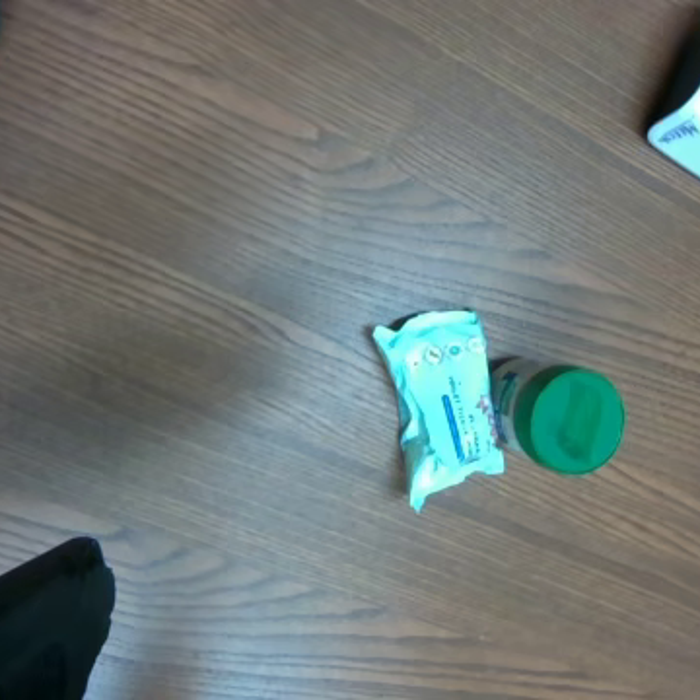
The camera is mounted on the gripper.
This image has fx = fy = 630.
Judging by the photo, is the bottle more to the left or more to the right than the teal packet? right
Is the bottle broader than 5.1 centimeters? yes
